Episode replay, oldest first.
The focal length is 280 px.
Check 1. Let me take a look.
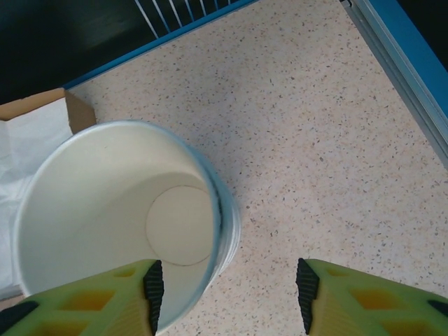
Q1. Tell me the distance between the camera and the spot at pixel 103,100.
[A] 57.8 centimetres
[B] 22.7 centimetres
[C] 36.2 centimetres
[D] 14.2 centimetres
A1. C

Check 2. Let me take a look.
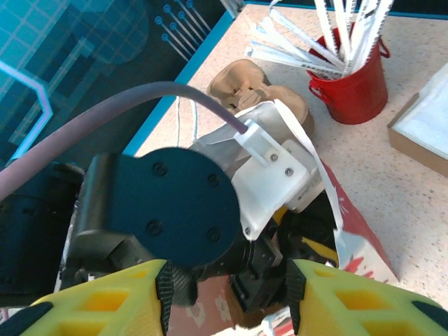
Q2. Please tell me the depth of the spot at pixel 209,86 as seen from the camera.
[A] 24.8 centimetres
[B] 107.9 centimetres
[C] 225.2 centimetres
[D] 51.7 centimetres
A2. D

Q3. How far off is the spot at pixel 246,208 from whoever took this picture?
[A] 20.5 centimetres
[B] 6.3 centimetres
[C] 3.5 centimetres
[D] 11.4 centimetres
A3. A

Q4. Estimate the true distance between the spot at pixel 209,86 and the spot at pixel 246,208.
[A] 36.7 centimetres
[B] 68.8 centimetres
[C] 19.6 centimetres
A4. A

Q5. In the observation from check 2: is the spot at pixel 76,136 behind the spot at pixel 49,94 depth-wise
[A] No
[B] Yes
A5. A

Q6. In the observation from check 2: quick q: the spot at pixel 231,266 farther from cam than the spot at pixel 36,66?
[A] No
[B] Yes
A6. A

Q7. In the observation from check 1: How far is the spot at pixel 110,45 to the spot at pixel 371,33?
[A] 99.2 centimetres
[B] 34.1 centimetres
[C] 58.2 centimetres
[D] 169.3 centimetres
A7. B

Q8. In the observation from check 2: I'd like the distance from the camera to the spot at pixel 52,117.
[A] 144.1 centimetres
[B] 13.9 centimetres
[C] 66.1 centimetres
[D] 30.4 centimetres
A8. C

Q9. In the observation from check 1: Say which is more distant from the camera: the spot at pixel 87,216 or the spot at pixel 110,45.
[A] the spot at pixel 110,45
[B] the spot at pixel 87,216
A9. A

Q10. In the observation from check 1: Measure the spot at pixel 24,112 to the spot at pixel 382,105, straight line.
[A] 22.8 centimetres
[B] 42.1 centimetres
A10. B

